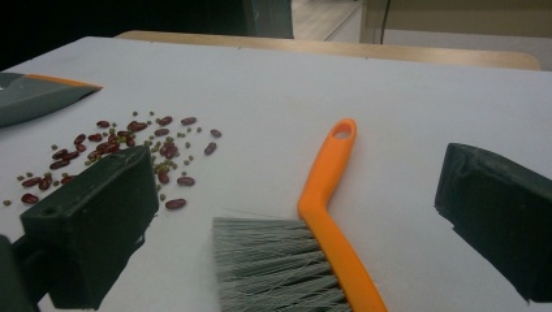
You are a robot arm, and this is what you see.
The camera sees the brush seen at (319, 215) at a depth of 7 inches.
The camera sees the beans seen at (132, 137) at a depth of 12 inches.
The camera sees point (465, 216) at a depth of 3 inches.
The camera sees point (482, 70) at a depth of 13 inches.
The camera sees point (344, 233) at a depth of 7 inches.
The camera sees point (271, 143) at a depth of 10 inches.
